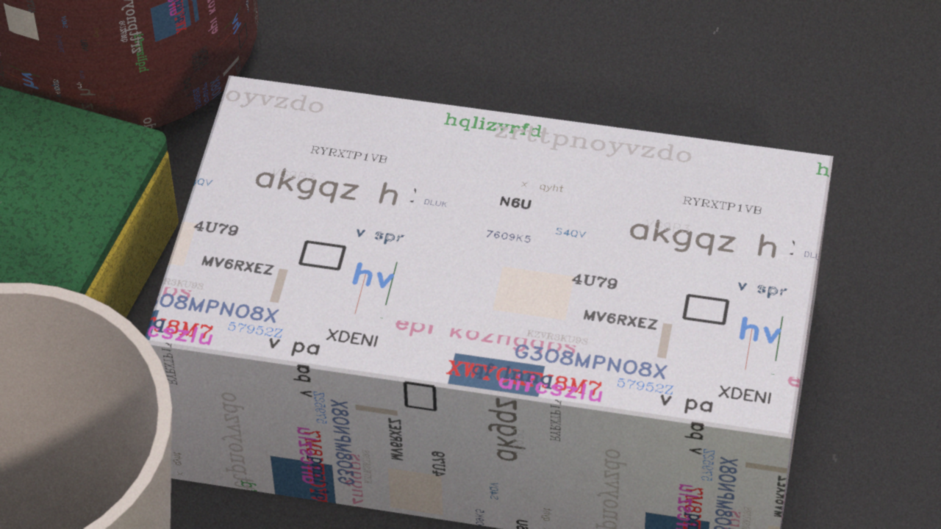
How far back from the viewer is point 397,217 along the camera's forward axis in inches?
29.54

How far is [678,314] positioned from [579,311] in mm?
25

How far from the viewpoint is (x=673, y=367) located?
0.720m

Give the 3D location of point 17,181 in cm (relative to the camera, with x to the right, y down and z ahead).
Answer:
(-12.3, -2.2, 78.9)

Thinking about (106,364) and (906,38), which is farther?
(906,38)

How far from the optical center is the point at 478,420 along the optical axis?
28.59 inches

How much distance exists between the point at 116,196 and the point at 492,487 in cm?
13.2

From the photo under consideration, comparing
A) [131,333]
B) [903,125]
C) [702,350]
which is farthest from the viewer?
[903,125]

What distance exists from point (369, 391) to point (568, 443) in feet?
0.169

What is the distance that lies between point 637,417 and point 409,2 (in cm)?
21.4

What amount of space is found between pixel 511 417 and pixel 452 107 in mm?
96

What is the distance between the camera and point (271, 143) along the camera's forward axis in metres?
0.766

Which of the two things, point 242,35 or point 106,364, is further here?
point 242,35

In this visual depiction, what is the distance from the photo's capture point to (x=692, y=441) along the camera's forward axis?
28.18 inches

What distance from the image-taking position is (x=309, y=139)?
0.767 m

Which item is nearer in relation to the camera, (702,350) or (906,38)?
(702,350)

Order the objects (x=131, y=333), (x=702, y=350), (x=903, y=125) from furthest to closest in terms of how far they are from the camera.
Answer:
(x=903, y=125), (x=702, y=350), (x=131, y=333)

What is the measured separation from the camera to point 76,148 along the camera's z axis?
796 mm

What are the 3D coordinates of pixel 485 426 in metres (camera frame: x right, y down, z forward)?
(0.004, 0.041, 0.728)

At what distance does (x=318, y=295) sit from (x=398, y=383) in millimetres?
33

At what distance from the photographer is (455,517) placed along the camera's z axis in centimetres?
76.4

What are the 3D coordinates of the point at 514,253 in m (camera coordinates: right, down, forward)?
(0.011, -0.003, 0.742)

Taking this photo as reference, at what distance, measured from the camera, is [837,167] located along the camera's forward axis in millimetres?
839
